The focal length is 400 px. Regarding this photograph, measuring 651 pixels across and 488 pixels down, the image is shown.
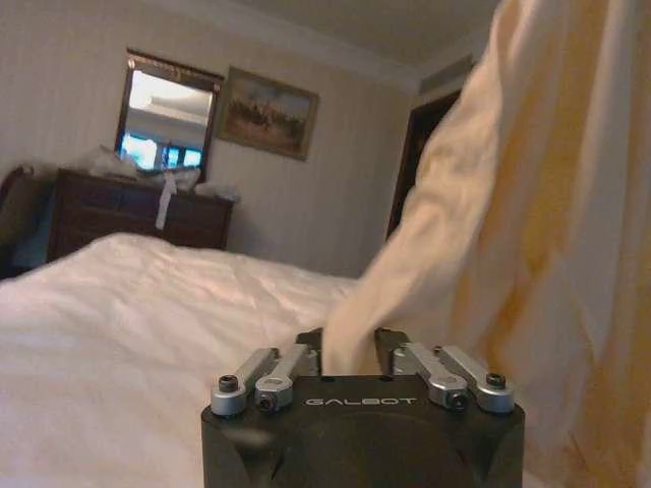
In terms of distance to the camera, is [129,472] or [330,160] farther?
[330,160]

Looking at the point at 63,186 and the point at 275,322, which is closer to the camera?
the point at 275,322

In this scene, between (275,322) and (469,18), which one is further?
(469,18)

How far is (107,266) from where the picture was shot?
924mm

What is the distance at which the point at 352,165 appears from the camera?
12.777 feet

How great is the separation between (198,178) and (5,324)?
10.306ft

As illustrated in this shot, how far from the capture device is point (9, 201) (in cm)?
244.4

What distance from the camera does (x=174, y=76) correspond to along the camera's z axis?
3.26 metres

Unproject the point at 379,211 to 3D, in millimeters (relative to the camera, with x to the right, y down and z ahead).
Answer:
(524, -374, 4050)

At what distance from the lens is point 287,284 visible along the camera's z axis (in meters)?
1.22

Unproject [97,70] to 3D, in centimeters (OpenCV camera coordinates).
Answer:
(-180.6, -139.8, 311.2)

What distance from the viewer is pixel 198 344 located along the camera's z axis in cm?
53.4

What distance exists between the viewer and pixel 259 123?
3.56m

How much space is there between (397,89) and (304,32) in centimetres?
104.0

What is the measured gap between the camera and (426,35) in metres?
3.30

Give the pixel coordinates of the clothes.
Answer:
(488, 225)

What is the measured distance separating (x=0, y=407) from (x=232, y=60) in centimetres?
362.6

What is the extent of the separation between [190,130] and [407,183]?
203.0 cm
